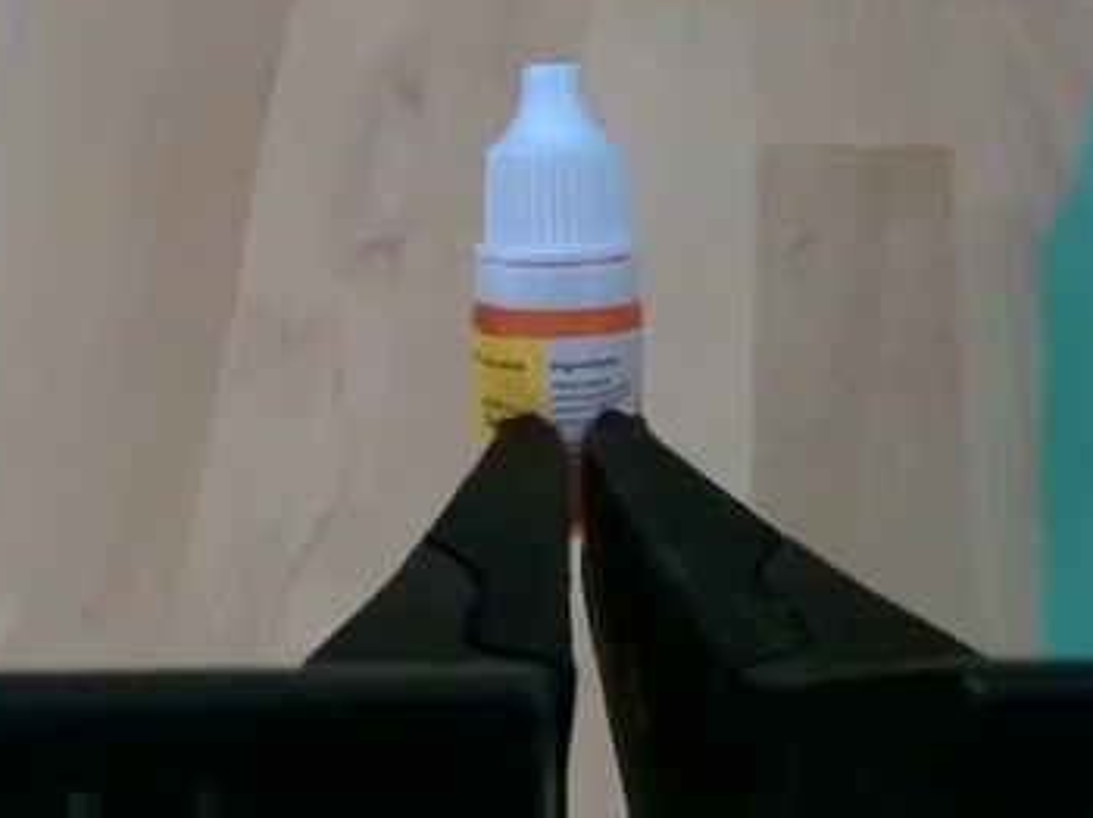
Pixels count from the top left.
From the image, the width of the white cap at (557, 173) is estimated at 0.015 m.
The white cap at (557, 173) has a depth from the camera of 0.106 m.
